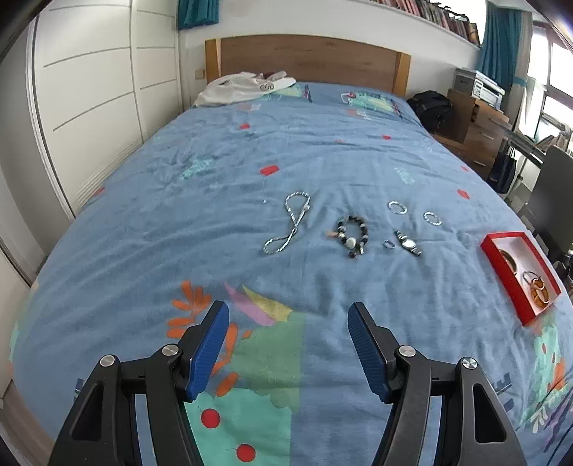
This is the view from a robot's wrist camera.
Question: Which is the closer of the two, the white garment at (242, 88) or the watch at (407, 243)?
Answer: The watch.

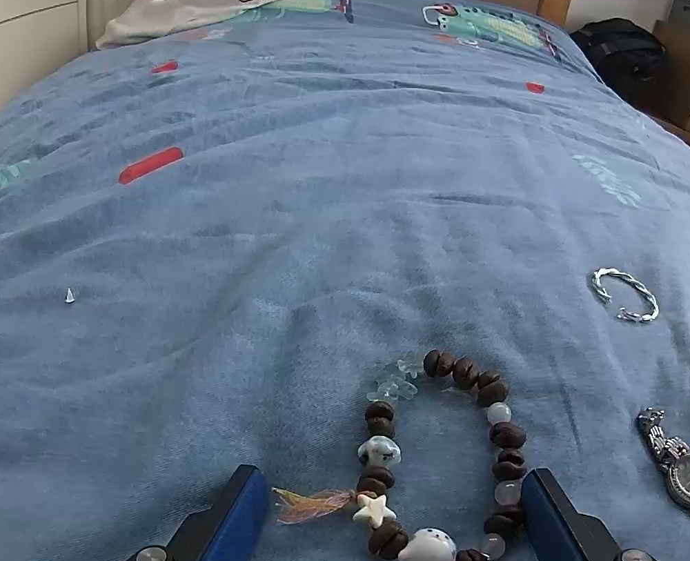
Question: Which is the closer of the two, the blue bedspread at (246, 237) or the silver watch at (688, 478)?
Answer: The silver watch.

